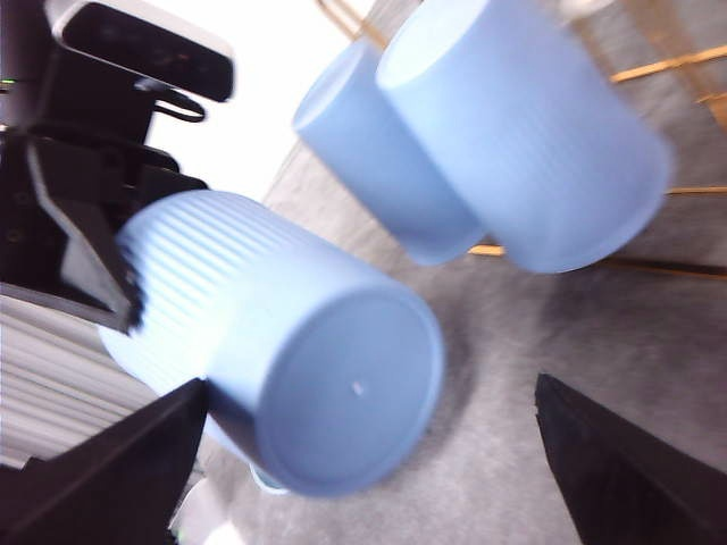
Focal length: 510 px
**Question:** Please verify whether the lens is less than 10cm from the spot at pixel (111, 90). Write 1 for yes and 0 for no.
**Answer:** 0

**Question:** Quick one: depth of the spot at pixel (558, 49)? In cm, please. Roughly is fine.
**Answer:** That's 18cm.

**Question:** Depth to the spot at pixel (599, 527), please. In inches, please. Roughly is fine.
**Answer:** Approximately 4in.

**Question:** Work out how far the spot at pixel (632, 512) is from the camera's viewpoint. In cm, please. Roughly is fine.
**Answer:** Estimated at 8cm.

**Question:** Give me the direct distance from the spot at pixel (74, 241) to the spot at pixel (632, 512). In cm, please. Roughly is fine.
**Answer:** Just about 16cm.

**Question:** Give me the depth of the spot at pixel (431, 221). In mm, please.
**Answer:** Approximately 269mm.

